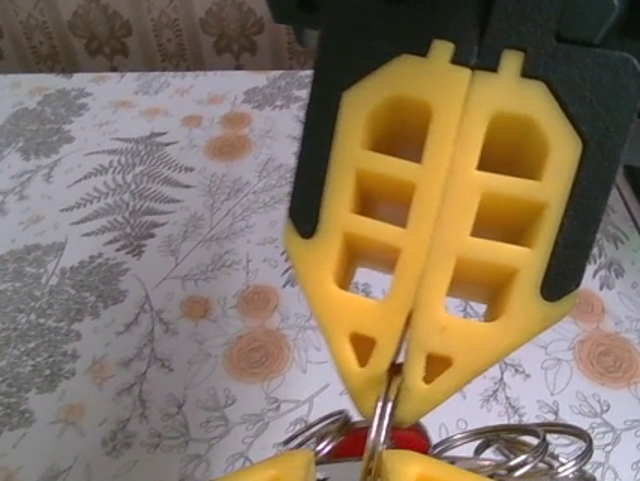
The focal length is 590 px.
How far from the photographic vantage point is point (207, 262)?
39.9 cm

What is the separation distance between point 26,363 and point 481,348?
12.64 inches

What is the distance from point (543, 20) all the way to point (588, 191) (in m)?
0.03

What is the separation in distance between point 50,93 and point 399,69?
1.851ft

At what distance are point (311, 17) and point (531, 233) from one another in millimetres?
70

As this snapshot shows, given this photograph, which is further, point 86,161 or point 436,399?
point 86,161

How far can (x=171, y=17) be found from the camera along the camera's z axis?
24.36 inches

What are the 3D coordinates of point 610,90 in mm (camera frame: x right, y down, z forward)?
(46, -24, 91)

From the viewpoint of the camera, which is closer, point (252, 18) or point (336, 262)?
point (336, 262)

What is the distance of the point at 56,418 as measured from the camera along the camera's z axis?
31.6 cm

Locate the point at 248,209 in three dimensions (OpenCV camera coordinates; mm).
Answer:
(-53, -23, 437)

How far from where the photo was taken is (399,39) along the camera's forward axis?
0.323 ft

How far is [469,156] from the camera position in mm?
96

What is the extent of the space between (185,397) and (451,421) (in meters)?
0.15

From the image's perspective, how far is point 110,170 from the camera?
482 millimetres

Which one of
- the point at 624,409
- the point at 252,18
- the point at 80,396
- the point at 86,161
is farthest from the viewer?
the point at 252,18

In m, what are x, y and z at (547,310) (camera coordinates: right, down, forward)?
(0.038, 0.012, 0.097)

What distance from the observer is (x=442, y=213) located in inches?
3.86

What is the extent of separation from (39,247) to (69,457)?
0.17 meters

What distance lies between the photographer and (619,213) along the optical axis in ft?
1.36

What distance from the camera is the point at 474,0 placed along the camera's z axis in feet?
0.32

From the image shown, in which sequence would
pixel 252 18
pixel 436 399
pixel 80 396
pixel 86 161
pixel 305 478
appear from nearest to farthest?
1. pixel 305 478
2. pixel 436 399
3. pixel 80 396
4. pixel 86 161
5. pixel 252 18

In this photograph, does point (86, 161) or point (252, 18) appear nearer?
point (86, 161)
